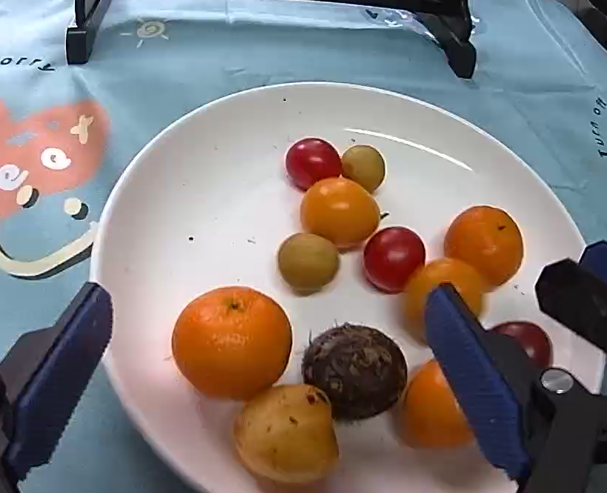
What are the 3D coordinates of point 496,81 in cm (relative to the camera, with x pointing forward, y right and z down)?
(38.0, 18.5, -14.6)

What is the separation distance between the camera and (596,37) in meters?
1.02

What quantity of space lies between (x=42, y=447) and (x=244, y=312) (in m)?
0.10

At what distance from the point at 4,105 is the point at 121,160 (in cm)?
10.2

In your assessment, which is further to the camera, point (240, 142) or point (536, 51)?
point (536, 51)

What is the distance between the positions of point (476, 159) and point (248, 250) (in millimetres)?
155

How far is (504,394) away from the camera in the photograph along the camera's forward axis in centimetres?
7.9

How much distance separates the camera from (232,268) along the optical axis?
221 millimetres

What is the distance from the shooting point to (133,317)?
0.18m

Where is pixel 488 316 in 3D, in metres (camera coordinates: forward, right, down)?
(0.228, 0.098, 0.040)

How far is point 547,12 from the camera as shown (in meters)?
0.51

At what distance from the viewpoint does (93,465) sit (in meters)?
0.16

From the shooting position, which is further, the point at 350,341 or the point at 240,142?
the point at 240,142

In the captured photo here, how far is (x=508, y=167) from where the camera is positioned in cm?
26.5

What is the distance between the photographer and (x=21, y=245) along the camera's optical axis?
20.1cm

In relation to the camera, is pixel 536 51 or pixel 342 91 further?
pixel 536 51

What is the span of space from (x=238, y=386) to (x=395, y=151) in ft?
0.60

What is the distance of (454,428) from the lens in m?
0.16

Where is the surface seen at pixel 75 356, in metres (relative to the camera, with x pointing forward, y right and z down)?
(0.089, -0.049, 0.026)

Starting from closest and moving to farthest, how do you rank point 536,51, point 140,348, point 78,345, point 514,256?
point 78,345
point 140,348
point 514,256
point 536,51

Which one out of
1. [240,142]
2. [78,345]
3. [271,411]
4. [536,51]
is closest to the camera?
[78,345]

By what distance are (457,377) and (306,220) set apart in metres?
0.14

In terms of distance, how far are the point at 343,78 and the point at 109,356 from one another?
27.4 cm
